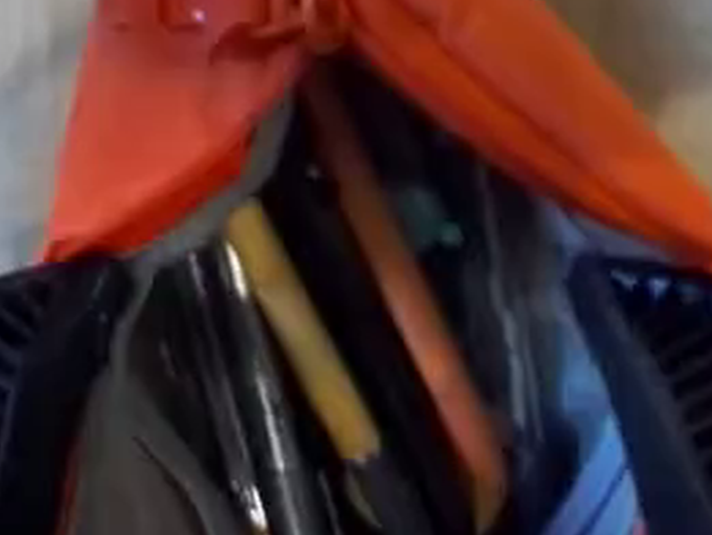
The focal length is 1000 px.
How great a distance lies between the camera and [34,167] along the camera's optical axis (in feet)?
0.830

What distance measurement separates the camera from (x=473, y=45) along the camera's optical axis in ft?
0.618

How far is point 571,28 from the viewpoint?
24.1cm

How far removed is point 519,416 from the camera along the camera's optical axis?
23.2 centimetres

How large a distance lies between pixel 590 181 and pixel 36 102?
0.459 ft

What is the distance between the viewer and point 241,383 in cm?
23.0

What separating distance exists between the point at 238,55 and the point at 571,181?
0.226ft

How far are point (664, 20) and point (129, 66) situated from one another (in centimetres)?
12.9

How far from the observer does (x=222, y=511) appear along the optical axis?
0.232 m

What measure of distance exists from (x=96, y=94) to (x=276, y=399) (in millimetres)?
81

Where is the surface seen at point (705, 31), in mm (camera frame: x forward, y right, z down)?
(240, 84, -57)

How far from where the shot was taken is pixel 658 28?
0.240 metres

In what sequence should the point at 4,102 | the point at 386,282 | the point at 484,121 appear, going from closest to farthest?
1. the point at 484,121
2. the point at 386,282
3. the point at 4,102

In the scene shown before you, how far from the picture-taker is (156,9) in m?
0.192

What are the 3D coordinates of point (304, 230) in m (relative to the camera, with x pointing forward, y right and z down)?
(0.228, -0.012, -0.009)

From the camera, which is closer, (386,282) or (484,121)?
(484,121)

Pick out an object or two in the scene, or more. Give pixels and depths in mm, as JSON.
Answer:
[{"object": "bag", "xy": [328, 39], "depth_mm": 189}]
